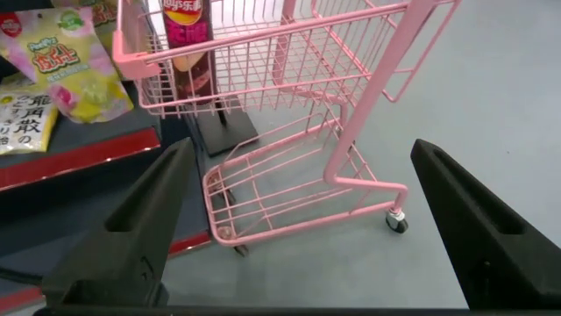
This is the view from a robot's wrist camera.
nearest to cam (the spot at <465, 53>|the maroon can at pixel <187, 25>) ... The maroon can at pixel <187, 25>
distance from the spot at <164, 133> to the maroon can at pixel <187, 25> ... 38.0 centimetres
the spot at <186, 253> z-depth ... 96.0 centimetres
